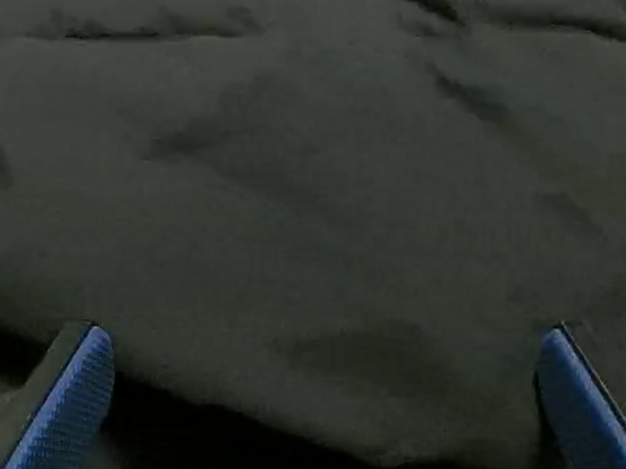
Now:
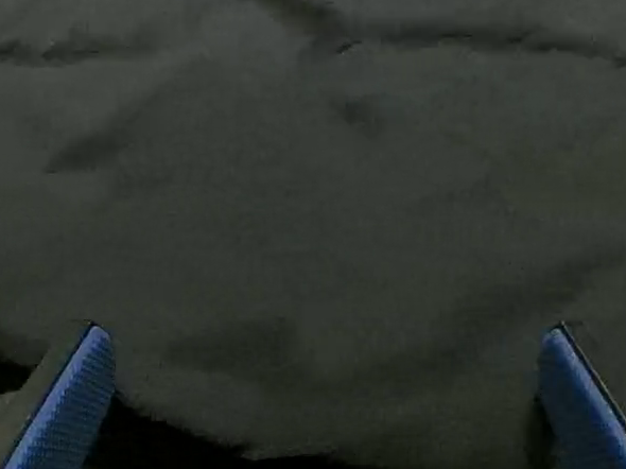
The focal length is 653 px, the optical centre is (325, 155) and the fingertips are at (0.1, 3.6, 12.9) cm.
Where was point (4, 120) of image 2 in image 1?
[84, 103]
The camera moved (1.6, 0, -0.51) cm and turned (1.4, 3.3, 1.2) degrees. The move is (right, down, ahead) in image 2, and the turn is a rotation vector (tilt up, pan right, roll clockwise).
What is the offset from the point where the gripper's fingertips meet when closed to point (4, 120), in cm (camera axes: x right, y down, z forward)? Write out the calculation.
In image 1: (84, 103)
Lens distortion: too large to triangulate
Depth ≈ 15.0 cm
Right of the camera ≈ -8.1 cm
Down from the camera ≈ -0.9 cm
From the fingertips = (right, down, depth) − fingertips = (-8.1, -0.9, 15.0) − (0.1, 3.6, 12.9) = (-8.2, -4.5, 2.1) cm
Between the fingers? no
